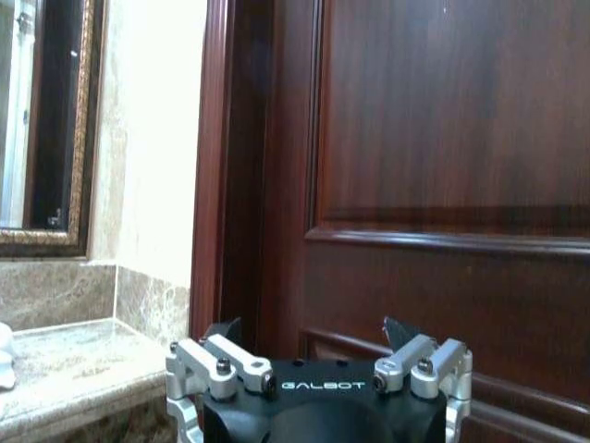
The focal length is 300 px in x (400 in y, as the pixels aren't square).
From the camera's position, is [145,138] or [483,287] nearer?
[483,287]

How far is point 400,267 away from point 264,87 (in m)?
0.40

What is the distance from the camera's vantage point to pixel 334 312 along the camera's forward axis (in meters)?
0.51

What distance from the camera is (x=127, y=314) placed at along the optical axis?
74.6 cm

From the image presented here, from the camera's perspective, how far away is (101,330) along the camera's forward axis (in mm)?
711

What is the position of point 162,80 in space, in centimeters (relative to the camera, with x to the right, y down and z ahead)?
(-33.7, -26.7, 76.3)

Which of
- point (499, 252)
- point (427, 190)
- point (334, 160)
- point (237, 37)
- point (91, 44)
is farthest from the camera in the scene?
point (91, 44)

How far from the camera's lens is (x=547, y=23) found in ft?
1.16

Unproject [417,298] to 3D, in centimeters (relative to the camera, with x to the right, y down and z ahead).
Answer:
(17.4, 8.2, 42.4)

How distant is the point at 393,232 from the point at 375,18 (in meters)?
0.27

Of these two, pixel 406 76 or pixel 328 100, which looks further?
pixel 328 100

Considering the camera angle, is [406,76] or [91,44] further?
[91,44]

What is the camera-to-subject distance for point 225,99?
57.7cm

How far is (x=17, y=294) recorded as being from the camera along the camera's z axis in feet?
2.16

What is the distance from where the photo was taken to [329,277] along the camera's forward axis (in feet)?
1.70

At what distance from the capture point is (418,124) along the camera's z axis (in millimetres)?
441

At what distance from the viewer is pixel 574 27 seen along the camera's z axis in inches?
13.27

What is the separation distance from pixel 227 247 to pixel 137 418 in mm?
278

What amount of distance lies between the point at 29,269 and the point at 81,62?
1.283ft

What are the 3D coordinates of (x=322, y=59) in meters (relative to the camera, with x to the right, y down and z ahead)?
(0.050, -0.226, 0.561)

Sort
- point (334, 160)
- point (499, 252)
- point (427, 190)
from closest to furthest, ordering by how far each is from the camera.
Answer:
point (499, 252)
point (427, 190)
point (334, 160)

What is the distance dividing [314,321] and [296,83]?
0.34 metres

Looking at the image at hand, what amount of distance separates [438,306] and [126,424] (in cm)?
53.6
